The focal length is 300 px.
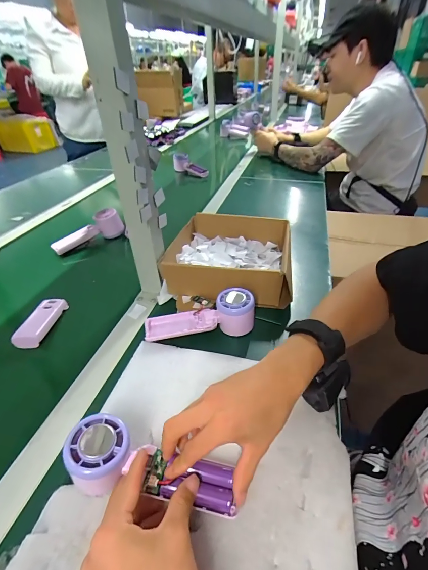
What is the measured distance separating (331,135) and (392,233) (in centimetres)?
42.4

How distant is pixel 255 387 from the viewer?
272 millimetres

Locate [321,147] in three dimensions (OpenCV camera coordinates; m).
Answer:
(0.380, -0.479, 1.052)

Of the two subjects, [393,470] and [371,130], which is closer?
[393,470]

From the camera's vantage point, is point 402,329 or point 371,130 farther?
point 371,130

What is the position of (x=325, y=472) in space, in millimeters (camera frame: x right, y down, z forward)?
(112, 187, 285)

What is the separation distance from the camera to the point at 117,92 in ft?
1.18

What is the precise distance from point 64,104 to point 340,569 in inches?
75.64

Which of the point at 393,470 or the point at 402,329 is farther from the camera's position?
the point at 402,329

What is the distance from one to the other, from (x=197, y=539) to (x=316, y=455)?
0.14 metres

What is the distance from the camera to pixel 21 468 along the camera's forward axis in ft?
1.04

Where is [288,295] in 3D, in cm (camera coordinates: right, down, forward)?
(12.2, 1.8, 48.0)

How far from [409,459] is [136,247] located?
438 millimetres

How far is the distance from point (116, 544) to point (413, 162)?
1.36 metres

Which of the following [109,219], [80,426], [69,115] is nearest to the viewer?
[80,426]

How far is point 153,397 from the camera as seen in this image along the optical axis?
0.37m

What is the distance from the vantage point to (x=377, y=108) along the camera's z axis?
1002 millimetres

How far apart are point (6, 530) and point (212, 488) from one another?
194mm

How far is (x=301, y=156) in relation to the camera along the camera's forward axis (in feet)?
3.59

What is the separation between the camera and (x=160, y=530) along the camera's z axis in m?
0.21

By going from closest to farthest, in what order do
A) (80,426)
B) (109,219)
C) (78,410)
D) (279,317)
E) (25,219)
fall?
(80,426) → (78,410) → (279,317) → (109,219) → (25,219)

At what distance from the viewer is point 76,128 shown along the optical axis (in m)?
1.62

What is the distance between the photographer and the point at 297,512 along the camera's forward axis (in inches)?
10.26
